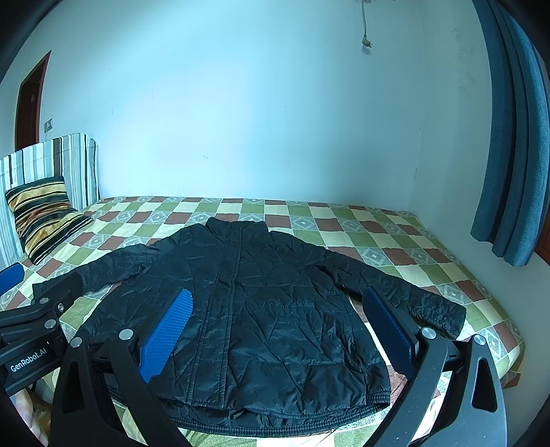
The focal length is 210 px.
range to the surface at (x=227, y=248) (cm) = 58.7
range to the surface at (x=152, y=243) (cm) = 59.1
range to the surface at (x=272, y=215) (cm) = 83.1
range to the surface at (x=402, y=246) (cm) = 68.0
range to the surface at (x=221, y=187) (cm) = 98.4
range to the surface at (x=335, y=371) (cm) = 26.3
